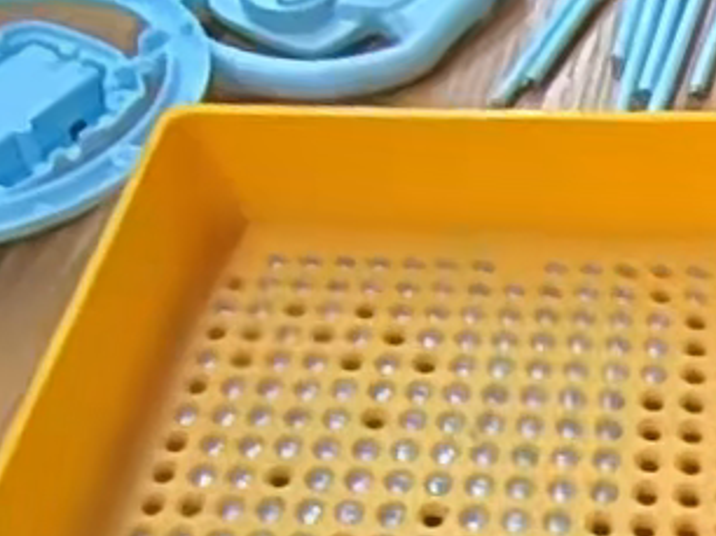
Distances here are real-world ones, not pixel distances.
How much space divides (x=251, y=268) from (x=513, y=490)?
8.1cm

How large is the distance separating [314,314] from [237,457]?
0.124 feet

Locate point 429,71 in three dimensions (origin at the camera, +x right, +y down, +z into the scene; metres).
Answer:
(0.018, -0.050, 0.373)

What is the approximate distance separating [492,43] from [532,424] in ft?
0.52

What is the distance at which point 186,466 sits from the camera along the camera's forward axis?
26.1 cm

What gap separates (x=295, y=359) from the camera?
27.8cm

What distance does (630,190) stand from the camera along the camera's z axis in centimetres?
27.9

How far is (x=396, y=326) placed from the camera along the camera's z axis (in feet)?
0.92

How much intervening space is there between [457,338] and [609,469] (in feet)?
0.14

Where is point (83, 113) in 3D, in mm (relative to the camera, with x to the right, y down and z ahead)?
(-67, -38, 368)

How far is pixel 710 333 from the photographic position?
26.6 cm

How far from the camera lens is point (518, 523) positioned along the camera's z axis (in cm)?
23.9

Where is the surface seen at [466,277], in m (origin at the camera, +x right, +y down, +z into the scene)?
(0.021, 0.002, 0.287)

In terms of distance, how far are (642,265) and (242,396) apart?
0.08 metres

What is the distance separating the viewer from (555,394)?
0.26 m

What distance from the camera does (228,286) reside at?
29.6 centimetres

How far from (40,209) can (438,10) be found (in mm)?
119

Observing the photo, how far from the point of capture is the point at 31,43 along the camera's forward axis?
38.3cm
